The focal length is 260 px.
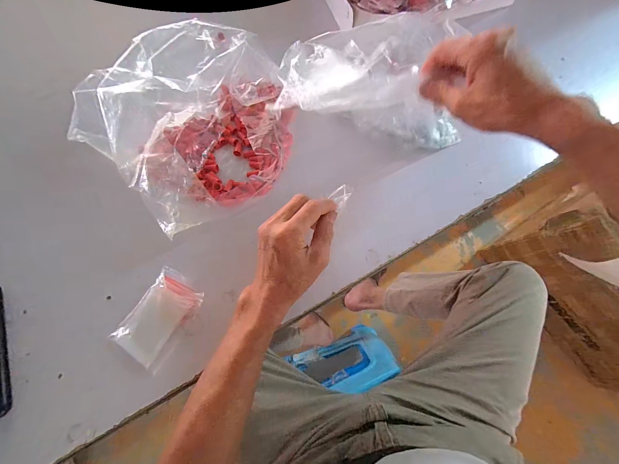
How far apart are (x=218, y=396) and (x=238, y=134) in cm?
35.5

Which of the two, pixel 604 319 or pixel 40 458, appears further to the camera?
pixel 604 319

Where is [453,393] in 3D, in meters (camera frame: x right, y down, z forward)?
(0.240, 0.270, 0.438)

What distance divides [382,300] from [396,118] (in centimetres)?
53.9

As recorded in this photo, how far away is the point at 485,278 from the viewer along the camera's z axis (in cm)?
57.0

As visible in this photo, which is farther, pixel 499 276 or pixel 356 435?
pixel 499 276

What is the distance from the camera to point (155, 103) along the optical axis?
0.382m

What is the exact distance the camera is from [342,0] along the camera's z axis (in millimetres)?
445

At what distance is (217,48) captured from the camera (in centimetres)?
46.5

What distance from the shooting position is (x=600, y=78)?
1.069 metres

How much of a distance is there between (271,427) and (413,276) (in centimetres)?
54.9

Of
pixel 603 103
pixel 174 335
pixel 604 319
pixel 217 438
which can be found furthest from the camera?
pixel 603 103

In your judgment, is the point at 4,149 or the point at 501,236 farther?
the point at 501,236

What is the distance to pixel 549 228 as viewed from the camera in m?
0.808

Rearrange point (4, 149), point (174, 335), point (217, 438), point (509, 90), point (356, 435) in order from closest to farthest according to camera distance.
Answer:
point (509, 90)
point (217, 438)
point (174, 335)
point (356, 435)
point (4, 149)

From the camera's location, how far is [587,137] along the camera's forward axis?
212mm

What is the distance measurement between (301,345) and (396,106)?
62.6 centimetres

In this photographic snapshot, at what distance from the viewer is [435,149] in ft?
1.338

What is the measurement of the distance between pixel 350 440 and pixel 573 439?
4.191 ft

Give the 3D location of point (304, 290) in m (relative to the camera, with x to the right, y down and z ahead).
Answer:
(-0.006, 0.063, 0.286)

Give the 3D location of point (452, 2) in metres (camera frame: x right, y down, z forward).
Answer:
(0.226, -0.364, 0.415)

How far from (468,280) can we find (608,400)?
94.9 cm

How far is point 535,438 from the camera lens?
1.074 metres
